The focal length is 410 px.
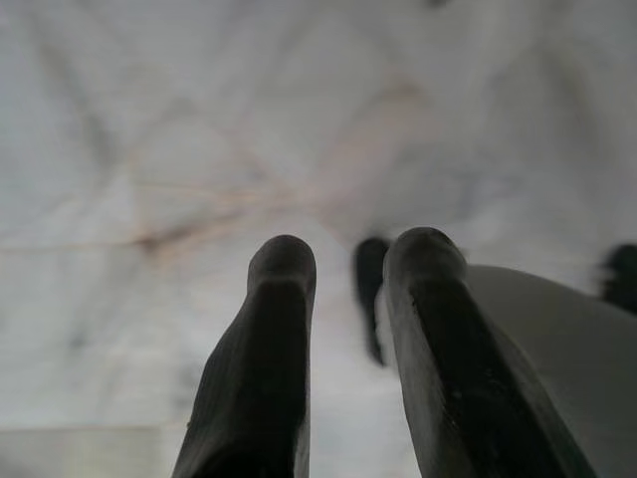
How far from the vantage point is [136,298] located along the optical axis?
2.113 feet

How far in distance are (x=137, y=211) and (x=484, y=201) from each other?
528 millimetres

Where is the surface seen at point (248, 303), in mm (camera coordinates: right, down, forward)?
(-14, 12, 77)

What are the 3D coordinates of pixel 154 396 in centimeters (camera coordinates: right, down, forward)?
(-27.0, 25.6, 65.3)

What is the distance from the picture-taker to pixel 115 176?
64.2 cm

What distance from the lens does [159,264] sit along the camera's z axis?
0.635 metres

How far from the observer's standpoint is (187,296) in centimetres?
63.2

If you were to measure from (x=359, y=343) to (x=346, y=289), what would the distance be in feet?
0.274

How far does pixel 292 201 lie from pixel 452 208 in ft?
0.773

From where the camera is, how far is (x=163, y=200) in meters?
0.629

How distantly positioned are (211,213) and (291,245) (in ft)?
1.805

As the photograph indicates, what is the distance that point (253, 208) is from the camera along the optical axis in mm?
615

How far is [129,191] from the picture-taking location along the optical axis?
637mm

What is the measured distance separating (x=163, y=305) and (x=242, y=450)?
2.018 feet

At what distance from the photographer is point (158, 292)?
63.8 cm

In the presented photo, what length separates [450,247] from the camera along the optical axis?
0.091m

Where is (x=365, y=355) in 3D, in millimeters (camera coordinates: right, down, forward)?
(66, 175, 610)
